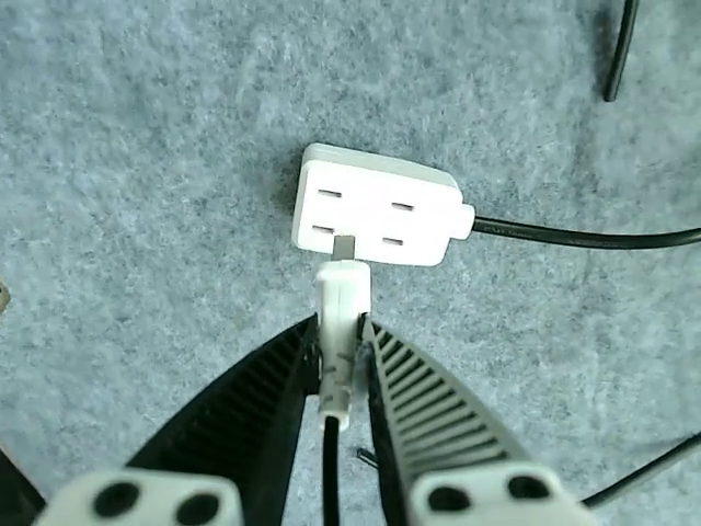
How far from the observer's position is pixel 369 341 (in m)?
0.12

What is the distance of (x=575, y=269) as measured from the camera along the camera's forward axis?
18.0 cm

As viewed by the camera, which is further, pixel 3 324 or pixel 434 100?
pixel 3 324

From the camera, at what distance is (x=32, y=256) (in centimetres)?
17.6

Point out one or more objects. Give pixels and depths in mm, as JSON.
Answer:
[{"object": "white outlet block", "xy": [372, 218], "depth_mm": 149}, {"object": "white two-prong plug", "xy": [341, 302], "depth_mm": 129}]

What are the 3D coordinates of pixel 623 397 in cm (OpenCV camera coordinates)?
(11.5, 5.6, 20.9)

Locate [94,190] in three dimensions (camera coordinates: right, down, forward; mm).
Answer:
(-85, -25, 165)

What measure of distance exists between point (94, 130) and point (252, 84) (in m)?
0.05

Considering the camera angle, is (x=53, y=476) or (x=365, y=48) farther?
(x=53, y=476)

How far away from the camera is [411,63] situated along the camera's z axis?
14.7 cm

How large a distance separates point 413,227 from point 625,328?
10.3 centimetres

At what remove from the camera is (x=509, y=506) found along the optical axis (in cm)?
7.1

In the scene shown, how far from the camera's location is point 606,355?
0.20 meters

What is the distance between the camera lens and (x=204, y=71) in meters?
0.15

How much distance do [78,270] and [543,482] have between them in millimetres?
167

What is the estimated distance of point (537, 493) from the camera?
0.250 feet

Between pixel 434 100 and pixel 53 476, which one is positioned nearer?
pixel 434 100

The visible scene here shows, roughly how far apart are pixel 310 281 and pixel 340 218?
41 mm
